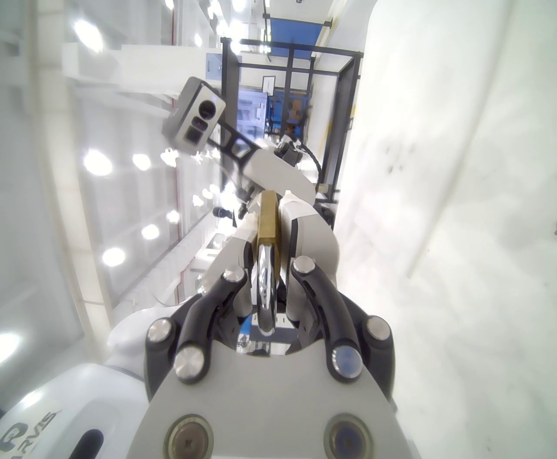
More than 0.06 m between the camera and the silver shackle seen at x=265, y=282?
yes

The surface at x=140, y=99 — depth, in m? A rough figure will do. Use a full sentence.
From the look of it, the surface at x=140, y=99 is 3.4 m from the camera.

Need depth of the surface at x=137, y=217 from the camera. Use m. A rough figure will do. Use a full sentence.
In this image, the depth of the surface at x=137, y=217 is roughly 3.7 m.

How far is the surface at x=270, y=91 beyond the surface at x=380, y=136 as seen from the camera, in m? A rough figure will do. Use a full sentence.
The surface at x=270, y=91 sits deeper in the scene than the surface at x=380, y=136, by 3.1 m.

